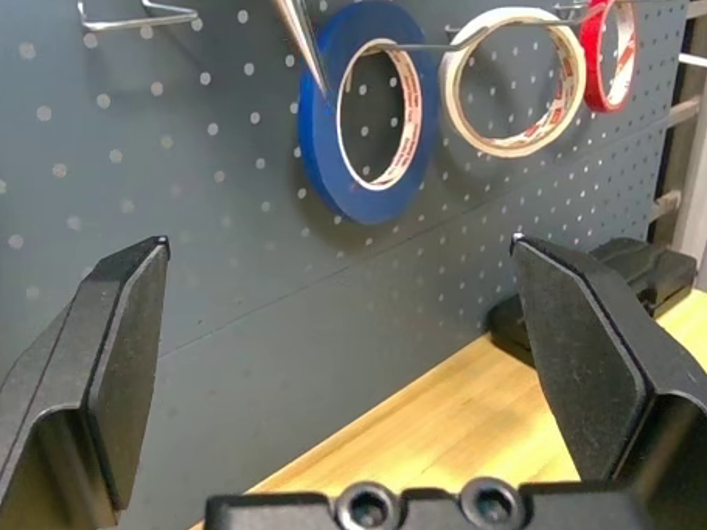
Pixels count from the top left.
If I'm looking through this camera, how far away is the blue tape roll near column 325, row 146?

31.2 centimeters

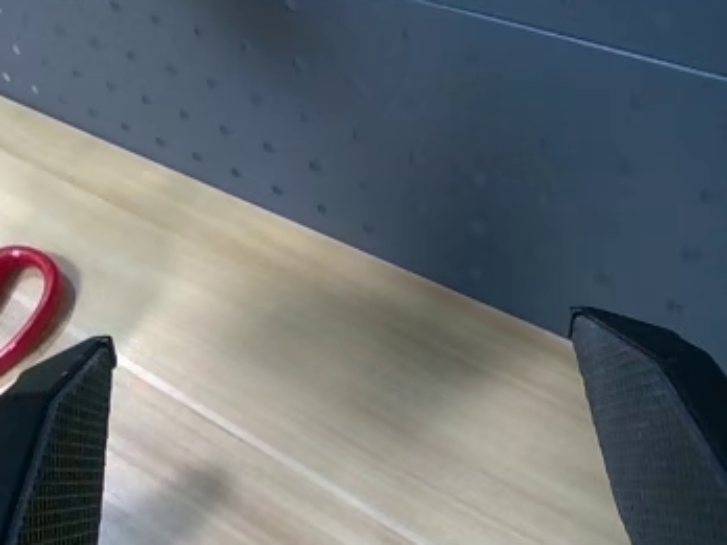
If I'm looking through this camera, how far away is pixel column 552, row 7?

24.7 centimeters

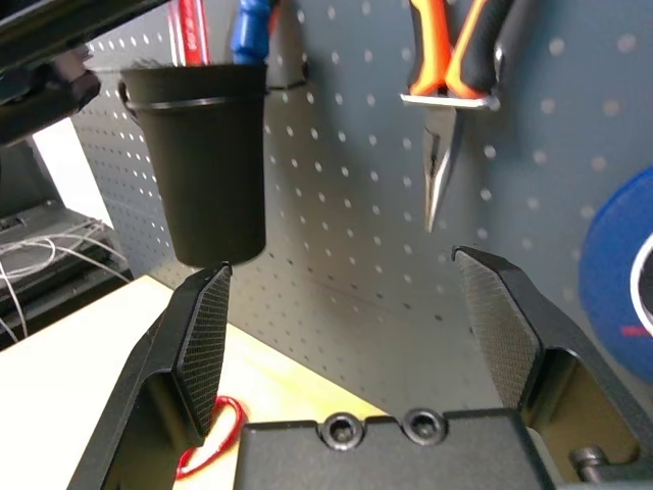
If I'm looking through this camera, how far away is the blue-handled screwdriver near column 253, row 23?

23.4 centimeters

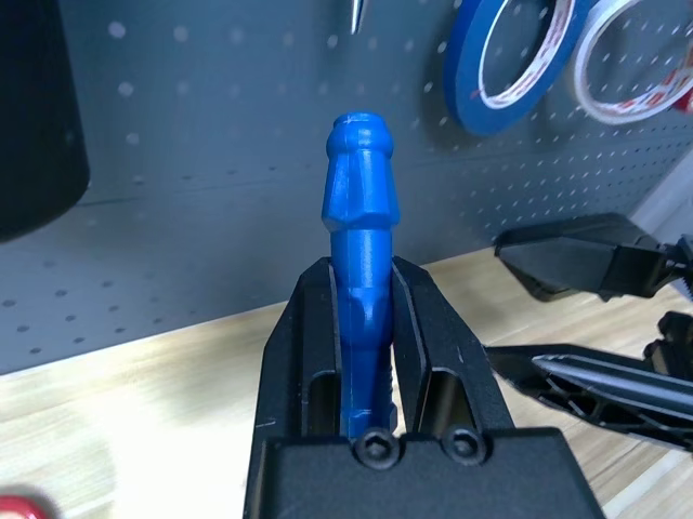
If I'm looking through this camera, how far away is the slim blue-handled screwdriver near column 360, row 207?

11.5 centimeters

